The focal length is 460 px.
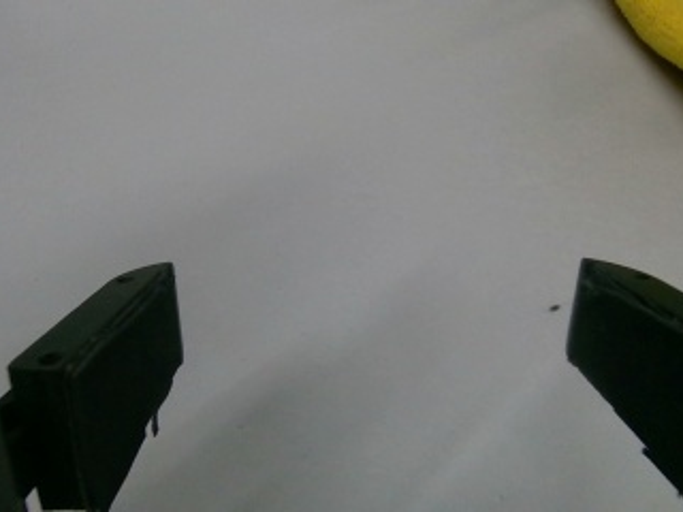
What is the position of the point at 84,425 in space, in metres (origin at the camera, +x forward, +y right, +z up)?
(0.061, -0.034, -0.023)

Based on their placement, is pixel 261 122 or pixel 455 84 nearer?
pixel 261 122

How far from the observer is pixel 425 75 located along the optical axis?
237 mm

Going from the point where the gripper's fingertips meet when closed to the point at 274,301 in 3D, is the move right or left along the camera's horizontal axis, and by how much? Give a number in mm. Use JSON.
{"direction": "left", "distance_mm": 28}

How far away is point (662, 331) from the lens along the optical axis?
2.89 inches

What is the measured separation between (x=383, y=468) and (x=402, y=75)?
0.19 metres

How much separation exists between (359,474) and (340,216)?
91 millimetres

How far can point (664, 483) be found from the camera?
0.13 meters

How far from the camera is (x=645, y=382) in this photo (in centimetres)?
7.8

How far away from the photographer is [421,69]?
0.788 ft

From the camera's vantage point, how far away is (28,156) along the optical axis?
18.0 cm

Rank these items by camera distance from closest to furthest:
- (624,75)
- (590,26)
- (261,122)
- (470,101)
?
(261,122) < (470,101) < (624,75) < (590,26)

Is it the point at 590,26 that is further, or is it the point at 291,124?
the point at 590,26

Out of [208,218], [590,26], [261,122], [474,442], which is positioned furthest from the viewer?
[590,26]

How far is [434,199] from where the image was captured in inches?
7.37

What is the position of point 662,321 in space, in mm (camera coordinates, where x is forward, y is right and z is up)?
(74, 50, -10)

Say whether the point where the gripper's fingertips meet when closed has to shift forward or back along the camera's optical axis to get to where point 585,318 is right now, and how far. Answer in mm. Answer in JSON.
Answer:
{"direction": "back", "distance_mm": 23}

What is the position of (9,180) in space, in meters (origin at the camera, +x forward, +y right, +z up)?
(0.172, -0.127, 0.029)

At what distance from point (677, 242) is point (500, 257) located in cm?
7.5

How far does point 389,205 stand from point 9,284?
135mm

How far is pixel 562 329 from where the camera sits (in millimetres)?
157

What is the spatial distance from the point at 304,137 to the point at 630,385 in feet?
0.51

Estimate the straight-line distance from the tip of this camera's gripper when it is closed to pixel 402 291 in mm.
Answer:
49

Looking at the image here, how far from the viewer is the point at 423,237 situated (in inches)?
6.89

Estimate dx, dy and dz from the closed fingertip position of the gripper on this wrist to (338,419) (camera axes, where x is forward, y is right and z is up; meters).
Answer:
(0.019, -0.007, -0.039)

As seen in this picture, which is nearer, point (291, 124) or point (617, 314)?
point (617, 314)

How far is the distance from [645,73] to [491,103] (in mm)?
101
